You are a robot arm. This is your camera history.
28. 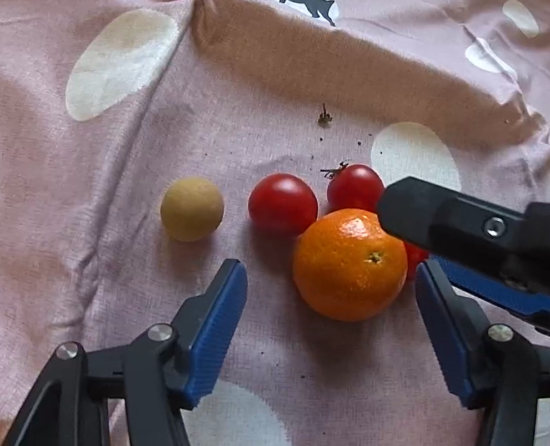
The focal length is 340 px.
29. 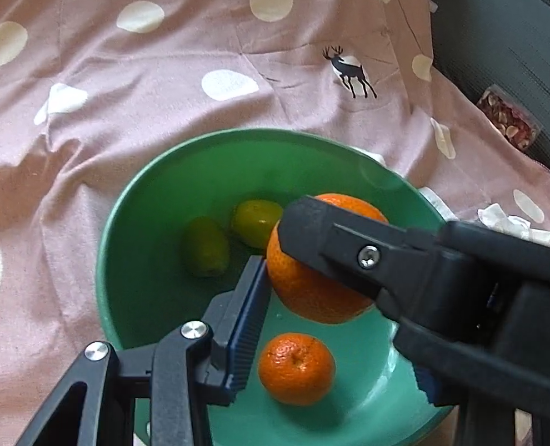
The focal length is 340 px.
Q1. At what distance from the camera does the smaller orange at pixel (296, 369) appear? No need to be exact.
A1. 17 cm

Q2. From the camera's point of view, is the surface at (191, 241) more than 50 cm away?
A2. no

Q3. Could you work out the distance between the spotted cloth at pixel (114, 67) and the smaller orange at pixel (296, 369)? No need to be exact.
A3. 36 cm

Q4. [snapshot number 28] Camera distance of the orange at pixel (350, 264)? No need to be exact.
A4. 12 cm

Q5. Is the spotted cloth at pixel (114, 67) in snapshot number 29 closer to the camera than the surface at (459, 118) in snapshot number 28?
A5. no

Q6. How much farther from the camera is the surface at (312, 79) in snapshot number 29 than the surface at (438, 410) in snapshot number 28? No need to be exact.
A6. 30 cm

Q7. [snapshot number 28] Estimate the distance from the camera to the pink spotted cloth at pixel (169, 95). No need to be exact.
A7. 15 cm

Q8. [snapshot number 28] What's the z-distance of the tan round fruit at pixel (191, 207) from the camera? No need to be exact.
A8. 13 cm

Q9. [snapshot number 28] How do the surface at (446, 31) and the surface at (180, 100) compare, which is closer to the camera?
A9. the surface at (180, 100)

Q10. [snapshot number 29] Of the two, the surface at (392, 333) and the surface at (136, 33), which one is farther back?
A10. the surface at (136, 33)

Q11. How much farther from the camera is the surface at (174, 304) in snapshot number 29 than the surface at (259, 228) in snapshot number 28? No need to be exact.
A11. 5 cm

